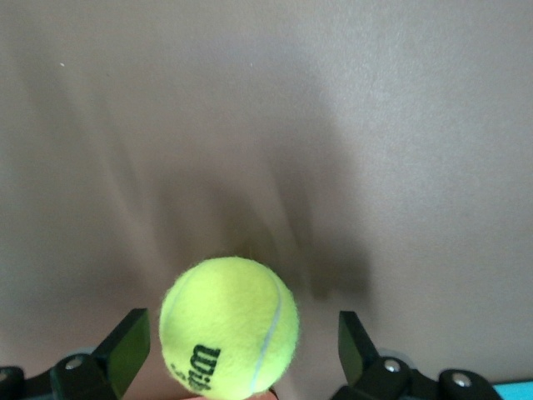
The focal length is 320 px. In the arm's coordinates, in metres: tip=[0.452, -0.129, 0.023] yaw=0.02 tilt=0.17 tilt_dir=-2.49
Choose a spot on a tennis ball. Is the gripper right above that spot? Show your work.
Tennis ball: at (228, 322)
Spot straight below the gripper: (247, 318)
Gap right in the picture ≈ -0.002 m
Gap up in the picture ≈ 0.017 m
Picture right, in the arm's axes = (cos(yaw), sin(yaw)) = (cos(0.02), sin(0.02)) = (1.000, 0.020)
Picture up, in the arm's axes = (-sin(yaw), cos(yaw)) = (-0.020, 1.000)
Move = gap right * picture right + gap up * picture up = -0.002 * (1.000, 0.020) + 0.017 * (-0.020, 1.000) = (-0.002, 0.017) m
Goal = tip + move = (0.452, -0.129) + (-0.002, 0.017) = (0.450, -0.112) m
Length of the move = sqrt((-0.002)^2 + 0.017^2) = 0.017 m
Lined up (within 0.02 m)? 0.017 < 0.02, so yes
